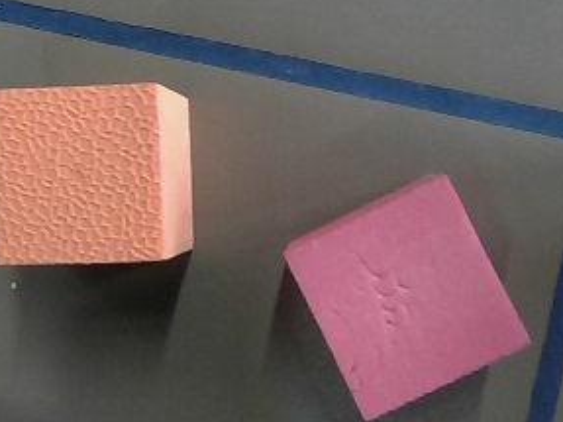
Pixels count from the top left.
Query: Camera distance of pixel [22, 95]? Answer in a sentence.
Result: The distance from the camera to pixel [22, 95] is 30.2 cm.
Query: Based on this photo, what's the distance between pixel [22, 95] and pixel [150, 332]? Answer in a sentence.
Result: The segment joining pixel [22, 95] and pixel [150, 332] has a length of 11.4 cm.
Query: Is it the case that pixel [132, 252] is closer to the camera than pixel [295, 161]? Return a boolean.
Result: True
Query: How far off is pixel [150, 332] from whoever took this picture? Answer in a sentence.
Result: From where the picture was taken, pixel [150, 332] is about 36.5 cm away.
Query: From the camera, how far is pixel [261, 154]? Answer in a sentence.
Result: The camera depth at pixel [261, 154] is 35.9 cm.
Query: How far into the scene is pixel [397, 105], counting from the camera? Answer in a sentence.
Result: The range from the camera to pixel [397, 105] is 35.5 cm.
